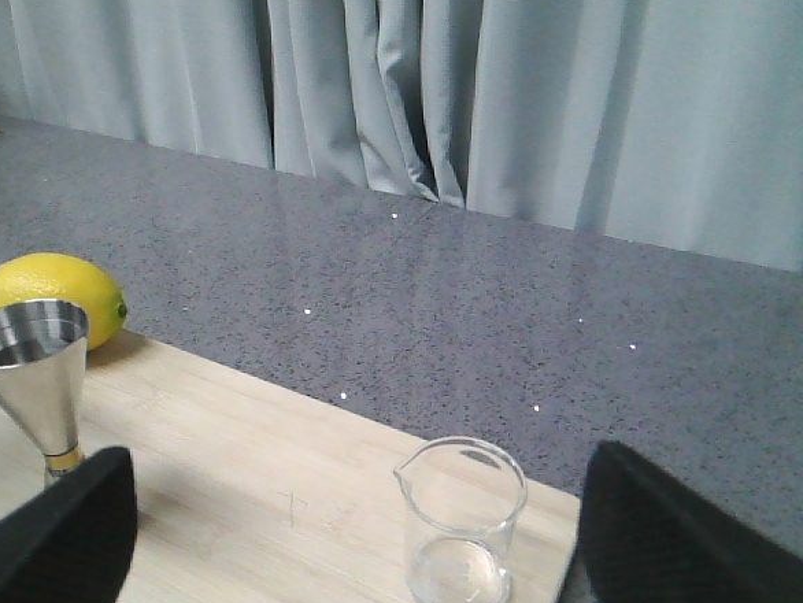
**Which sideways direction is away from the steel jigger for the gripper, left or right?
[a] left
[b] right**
[b]

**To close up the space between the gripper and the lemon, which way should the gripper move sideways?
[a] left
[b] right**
[a]

